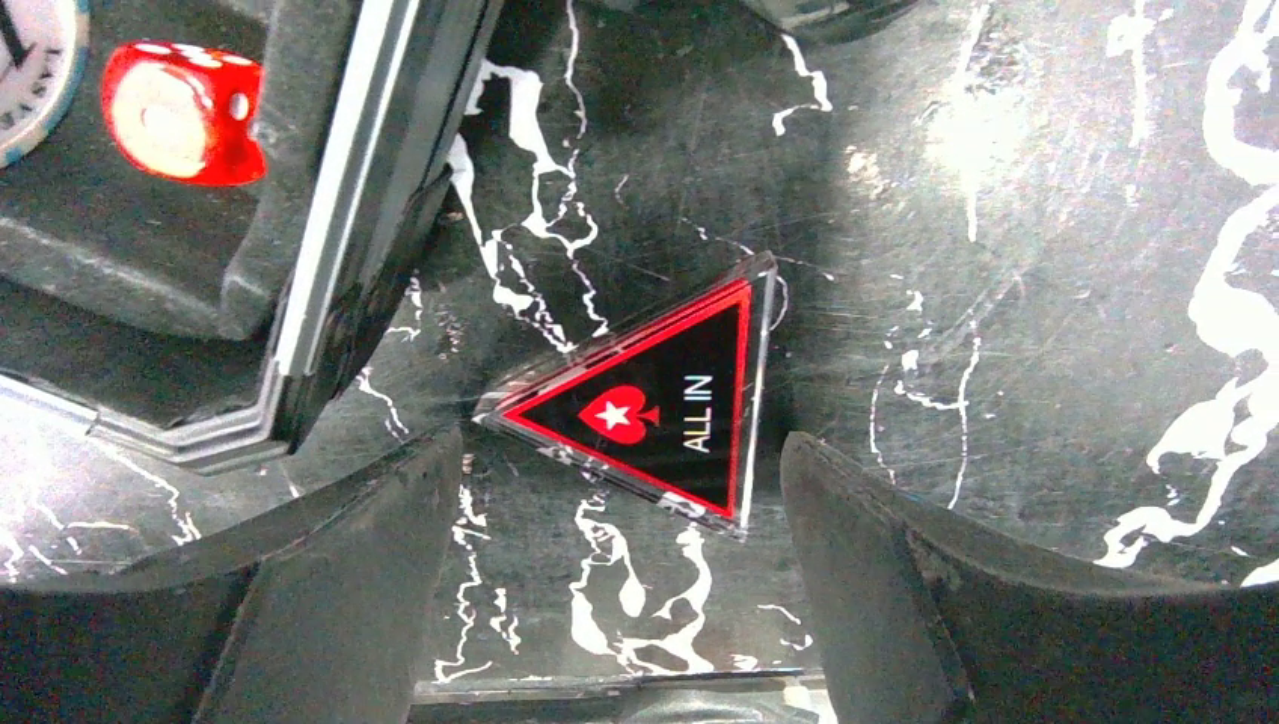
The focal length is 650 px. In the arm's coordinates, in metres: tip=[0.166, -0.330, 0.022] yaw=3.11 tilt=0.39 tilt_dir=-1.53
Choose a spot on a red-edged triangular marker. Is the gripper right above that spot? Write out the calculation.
Red-edged triangular marker: pixel (641, 414)
Going straight down, the gripper lands at: (617, 445)
Offset right in the picture: about 0.006 m
Offset up in the picture: about 0.010 m
Picture right, in the arm's axes = (cos(yaw), sin(yaw)) = (cos(3.11), sin(3.11)) = (-1.000, 0.032)
Picture up, in the arm's axes = (-sin(yaw), cos(yaw)) = (-0.032, -1.000)
Move = offset right * picture right + offset up * picture up = 0.006 * (-1.000, 0.032) + 0.010 * (-0.032, -1.000) = (-0.006, -0.010) m
Goal = tip + move = (0.166, -0.330) + (-0.006, -0.010) = (0.160, -0.340) m
Distance to move = sqrt((-0.006)^2 + (-0.010)^2) = 0.012 m
Lined up (within 0.02 m)? 0.012 < 0.02, so yes
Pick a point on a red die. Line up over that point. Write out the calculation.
Red die: pixel (180, 89)
Going straight down, the gripper lands at: (617, 445)
Offset right in the picture: about -0.061 m
Offset up in the picture: about 0.078 m
Picture right, in the arm's axes = (cos(yaw), sin(yaw)) = (cos(3.11), sin(3.11)) = (-1.000, 0.032)
Picture up, in the arm's axes = (-sin(yaw), cos(yaw)) = (-0.032, -1.000)
Move = offset right * picture right + offset up * picture up = -0.061 * (-1.000, 0.032) + 0.078 * (-0.032, -1.000) = (0.059, -0.080) m
Goal = tip + move = (0.166, -0.330) + (0.059, -0.080) = (0.225, -0.410) m
Distance to move = sqrt(0.059^2 + (-0.080)^2) = 0.099 m
Already lined up (within 0.02 m)? 0.099 >= 0.02, so no
